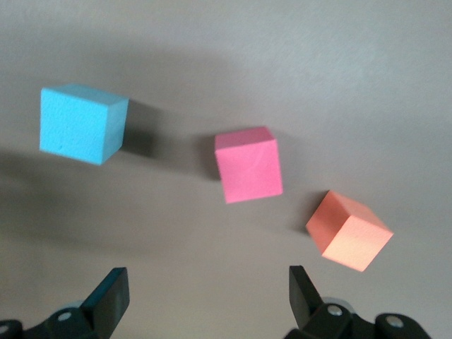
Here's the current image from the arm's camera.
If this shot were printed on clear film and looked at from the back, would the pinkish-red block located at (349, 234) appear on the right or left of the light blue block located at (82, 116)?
left

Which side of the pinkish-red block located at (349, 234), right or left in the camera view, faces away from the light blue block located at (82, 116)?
right

